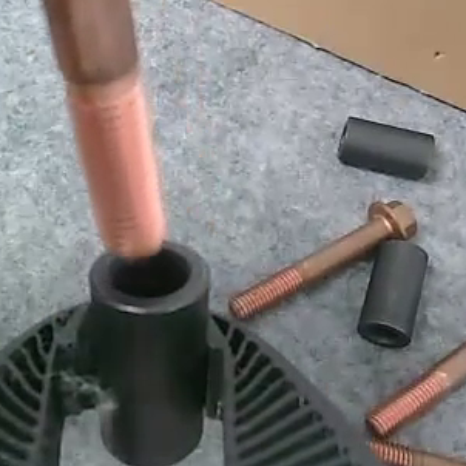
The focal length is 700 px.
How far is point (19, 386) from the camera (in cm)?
10.4
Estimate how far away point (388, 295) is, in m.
0.235
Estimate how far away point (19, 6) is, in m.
0.321
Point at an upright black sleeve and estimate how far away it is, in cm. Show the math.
Position in the image: (147, 400)
Opposite edges: (74, 350), (208, 358)
Apparent span = √((208 - 74)² + (358 - 350)²) = 134 px
True span ≈ 2.2 cm
Depth = focal length · true span / apparent span = 700 · 2.2 / 134 = 11.5 cm
